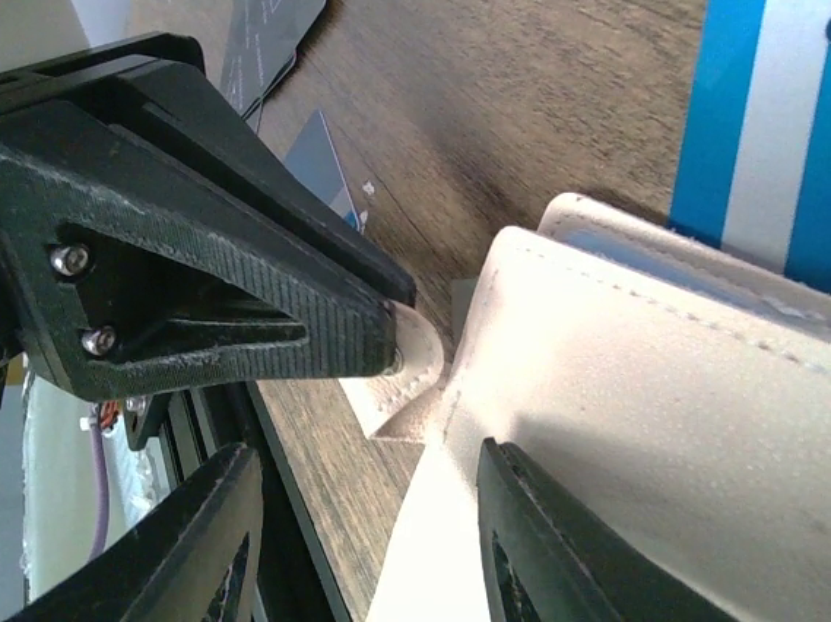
**Am I, at my fingertips, closer than 5.4 inches to the black VIP card @ [269, 9]? (Y/N)**
N

